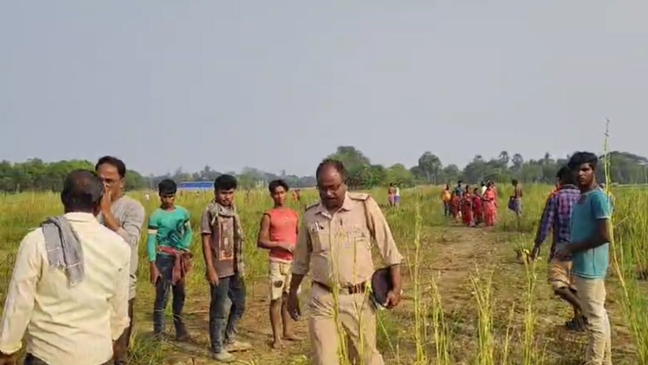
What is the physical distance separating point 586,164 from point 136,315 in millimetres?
4978

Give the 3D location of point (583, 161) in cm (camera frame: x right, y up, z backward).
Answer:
(170, 13, -426)

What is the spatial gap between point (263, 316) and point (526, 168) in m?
65.6

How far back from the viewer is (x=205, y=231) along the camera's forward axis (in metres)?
5.36

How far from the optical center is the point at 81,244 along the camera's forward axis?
2652 millimetres

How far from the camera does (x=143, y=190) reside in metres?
29.3

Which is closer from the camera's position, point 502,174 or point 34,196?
point 34,196

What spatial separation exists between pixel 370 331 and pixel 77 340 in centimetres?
148

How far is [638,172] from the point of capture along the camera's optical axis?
514 cm

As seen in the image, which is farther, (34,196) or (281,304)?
(34,196)

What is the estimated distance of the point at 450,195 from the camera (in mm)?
22516

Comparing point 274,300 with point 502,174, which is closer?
point 274,300

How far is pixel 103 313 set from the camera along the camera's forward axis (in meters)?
2.73

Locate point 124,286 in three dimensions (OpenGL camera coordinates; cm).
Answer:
(-88, -46, -286)

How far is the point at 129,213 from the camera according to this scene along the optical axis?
411 cm

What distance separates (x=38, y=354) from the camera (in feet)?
8.52

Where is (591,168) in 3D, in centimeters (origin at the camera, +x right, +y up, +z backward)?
(177, 9, -429)

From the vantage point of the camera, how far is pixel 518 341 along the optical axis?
16.6ft

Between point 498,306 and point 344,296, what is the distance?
144 inches

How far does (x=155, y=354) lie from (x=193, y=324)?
155 cm

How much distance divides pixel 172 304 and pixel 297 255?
266 cm

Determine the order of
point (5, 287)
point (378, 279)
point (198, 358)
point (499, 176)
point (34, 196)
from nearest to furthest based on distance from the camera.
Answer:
point (378, 279) → point (198, 358) → point (5, 287) → point (34, 196) → point (499, 176)

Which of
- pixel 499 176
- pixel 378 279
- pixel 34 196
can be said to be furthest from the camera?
pixel 499 176
